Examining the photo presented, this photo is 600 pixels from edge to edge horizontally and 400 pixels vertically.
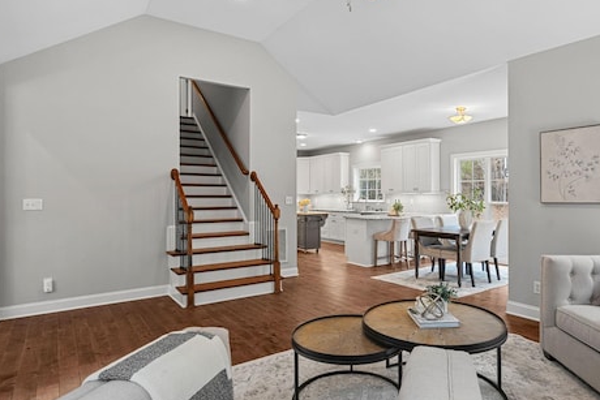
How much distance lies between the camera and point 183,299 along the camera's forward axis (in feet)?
15.7

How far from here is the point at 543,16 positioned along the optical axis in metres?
3.38

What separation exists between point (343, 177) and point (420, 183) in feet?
9.58

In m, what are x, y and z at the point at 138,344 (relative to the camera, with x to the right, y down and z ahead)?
(-1.32, 1.20, 3.64)

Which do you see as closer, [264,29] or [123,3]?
[123,3]

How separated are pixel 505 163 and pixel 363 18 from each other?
4.24 meters

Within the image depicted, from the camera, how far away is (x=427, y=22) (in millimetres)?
4109

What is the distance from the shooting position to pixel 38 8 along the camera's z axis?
3.42 m

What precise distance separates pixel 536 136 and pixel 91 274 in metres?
4.94

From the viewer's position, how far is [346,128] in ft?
27.6

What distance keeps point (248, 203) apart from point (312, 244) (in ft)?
10.0

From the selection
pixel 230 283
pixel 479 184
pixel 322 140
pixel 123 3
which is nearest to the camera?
pixel 123 3

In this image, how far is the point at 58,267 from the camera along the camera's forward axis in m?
4.71

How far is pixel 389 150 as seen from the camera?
365 inches

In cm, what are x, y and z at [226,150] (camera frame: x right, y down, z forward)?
(-116, -81, 678)

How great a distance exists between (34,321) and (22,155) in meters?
1.67

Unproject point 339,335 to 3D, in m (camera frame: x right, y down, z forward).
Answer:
(0.24, 0.79, 2.45)

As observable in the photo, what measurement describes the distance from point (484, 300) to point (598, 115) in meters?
2.36

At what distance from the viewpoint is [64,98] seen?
4705mm

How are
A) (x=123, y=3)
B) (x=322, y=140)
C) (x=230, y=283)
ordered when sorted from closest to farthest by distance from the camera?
(x=123, y=3), (x=230, y=283), (x=322, y=140)

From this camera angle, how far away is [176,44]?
530 centimetres

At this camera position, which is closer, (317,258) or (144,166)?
(144,166)

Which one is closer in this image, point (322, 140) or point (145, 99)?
point (145, 99)
